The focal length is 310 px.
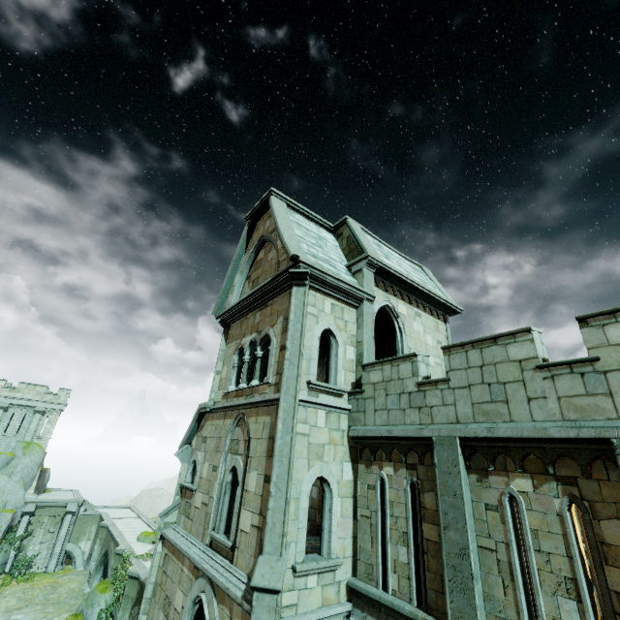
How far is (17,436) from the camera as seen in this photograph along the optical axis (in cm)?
3216

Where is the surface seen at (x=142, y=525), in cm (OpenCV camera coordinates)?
(-1674, 2159, 3105)

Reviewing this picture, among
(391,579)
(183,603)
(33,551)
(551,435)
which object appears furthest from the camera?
(33,551)

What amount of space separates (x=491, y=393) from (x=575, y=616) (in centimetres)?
353

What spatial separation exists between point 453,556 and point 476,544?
0.50 meters

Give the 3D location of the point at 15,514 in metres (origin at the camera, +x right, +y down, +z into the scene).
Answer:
(-27.90, 19.45, 29.42)

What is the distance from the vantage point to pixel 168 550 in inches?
444

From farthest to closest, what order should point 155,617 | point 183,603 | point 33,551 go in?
point 33,551 > point 155,617 > point 183,603

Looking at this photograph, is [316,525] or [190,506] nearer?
[190,506]

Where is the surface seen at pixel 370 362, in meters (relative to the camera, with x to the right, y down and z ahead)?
(1.89, 1.65, 9.66)

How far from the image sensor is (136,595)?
18.8 meters

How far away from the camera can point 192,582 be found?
30.2ft

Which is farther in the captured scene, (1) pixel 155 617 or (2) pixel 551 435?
(1) pixel 155 617

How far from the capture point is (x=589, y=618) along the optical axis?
4.75m

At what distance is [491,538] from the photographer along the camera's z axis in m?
6.06

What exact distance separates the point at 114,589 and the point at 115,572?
1.11m

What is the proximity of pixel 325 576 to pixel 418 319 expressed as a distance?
10.0m

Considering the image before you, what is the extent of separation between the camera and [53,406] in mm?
34406

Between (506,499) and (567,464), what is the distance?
131 centimetres

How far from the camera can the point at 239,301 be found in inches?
507

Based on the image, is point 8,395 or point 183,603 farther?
point 8,395

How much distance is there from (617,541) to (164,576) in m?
12.9

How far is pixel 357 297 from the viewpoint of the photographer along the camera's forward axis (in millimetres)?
11312
